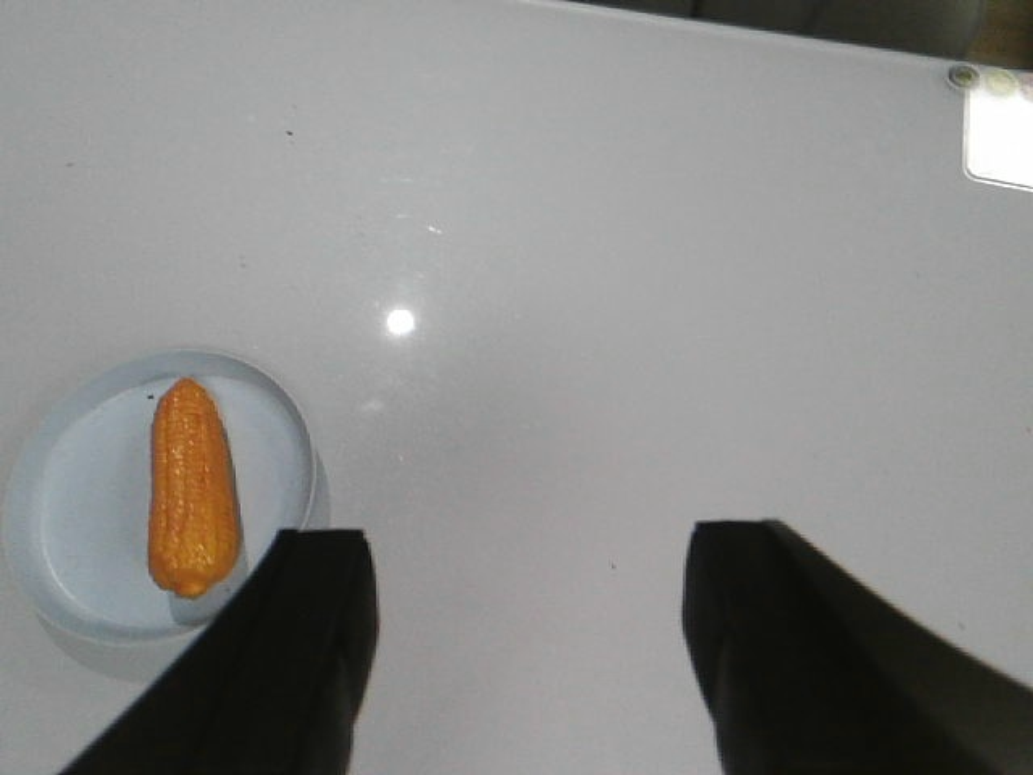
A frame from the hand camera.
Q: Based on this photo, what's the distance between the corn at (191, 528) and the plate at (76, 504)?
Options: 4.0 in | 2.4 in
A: 4.0 in
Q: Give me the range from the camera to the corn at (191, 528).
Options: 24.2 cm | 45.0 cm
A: 45.0 cm
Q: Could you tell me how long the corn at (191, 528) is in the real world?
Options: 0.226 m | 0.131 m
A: 0.131 m
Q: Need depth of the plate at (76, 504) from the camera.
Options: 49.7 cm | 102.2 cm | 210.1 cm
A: 49.7 cm
